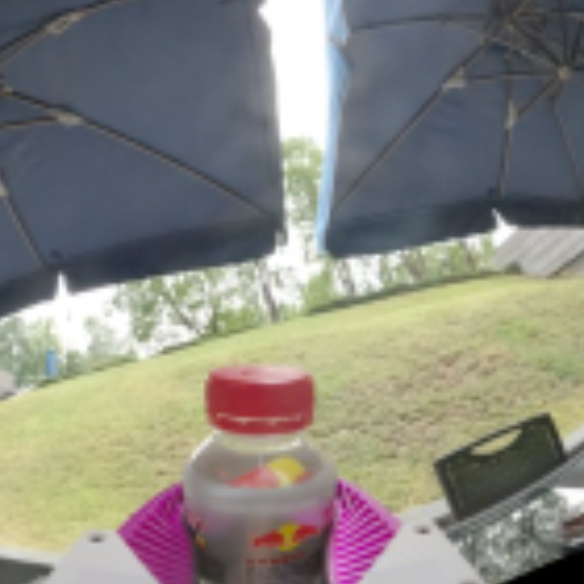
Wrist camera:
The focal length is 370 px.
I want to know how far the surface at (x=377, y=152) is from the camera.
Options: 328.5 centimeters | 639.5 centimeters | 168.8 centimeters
168.8 centimeters
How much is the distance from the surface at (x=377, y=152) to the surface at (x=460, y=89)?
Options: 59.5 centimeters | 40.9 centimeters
59.5 centimeters
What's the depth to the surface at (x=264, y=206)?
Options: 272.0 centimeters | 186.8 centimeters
186.8 centimeters
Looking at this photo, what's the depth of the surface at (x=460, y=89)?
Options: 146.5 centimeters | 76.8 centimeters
146.5 centimeters
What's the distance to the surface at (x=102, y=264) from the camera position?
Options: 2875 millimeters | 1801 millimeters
1801 millimeters
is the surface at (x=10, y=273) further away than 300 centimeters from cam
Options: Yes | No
No
